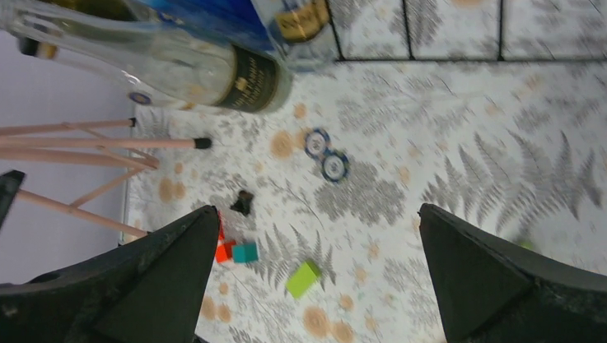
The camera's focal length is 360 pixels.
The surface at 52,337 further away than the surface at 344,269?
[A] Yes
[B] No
B
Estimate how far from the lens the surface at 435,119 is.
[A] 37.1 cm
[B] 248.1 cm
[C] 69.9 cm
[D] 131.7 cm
A
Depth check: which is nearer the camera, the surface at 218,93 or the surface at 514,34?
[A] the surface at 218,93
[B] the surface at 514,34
B
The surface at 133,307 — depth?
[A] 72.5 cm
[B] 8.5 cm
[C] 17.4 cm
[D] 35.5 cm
B
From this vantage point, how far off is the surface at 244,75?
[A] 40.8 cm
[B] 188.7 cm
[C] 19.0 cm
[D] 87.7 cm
A
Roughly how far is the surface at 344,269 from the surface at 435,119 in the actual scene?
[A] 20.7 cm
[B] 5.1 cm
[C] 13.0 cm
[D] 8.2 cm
A
